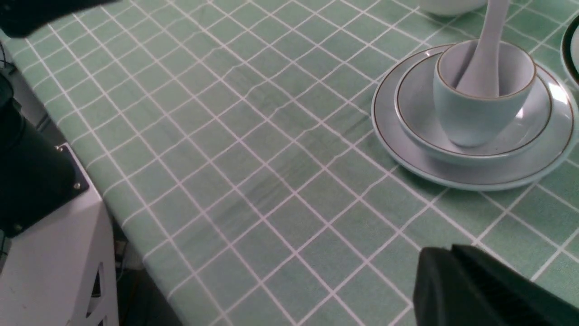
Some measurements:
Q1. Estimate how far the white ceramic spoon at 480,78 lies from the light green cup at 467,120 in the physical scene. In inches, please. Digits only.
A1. 1.8

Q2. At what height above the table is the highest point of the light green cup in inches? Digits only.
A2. 3.7

